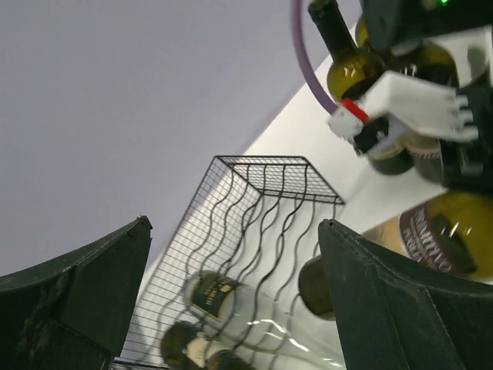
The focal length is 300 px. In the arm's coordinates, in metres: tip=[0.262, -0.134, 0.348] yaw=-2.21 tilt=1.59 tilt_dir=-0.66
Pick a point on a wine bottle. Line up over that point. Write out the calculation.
Wine bottle: at (187, 348)
Spot straight below the gripper: (405, 356)
Offset right in the image ≈ -0.285 m
Offset up in the image ≈ 0.033 m
Image right, in the arm's axes = (cos(yaw), sin(yaw)) = (cos(-2.21), sin(-2.21)) = (-0.597, -0.803)
Image up, in the arm's axes = (-sin(yaw), cos(yaw)) = (0.803, -0.597)
Move = offset right * image right + offset up * image up = -0.285 * (-0.597, -0.803) + 0.033 * (0.803, -0.597) = (0.197, 0.209) m
New position = tip + move = (0.262, -0.134) + (0.197, 0.209) = (0.459, 0.075) m
Length of the move = sqrt(0.197^2 + 0.209^2) = 0.287 m
Lined up to begin with (within 0.02 m)? 0.287 >= 0.02, so no
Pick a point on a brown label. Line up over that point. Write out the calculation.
Brown label: at (421, 246)
Spot straight below the gripper: (405, 356)
Offset right in the image ≈ 0.069 m
Offset up in the image ≈ 0.036 m
Image right, in the arm's axes = (cos(yaw), sin(yaw)) = (cos(-2.21), sin(-2.21)) = (-0.597, -0.803)
Image up, in the arm's axes = (-sin(yaw), cos(yaw)) = (0.803, -0.597)
Move = offset right * image right + offset up * image up = 0.069 * (-0.597, -0.803) + 0.036 * (0.803, -0.597) = (-0.012, -0.077) m
New position = tip + move = (0.262, -0.134) + (-0.012, -0.077) = (0.250, -0.211) m
Length of the move = sqrt((-0.012)^2 + (-0.077)^2) = 0.078 m
Lined up to begin with (within 0.02 m)? 0.078 >= 0.02, so no
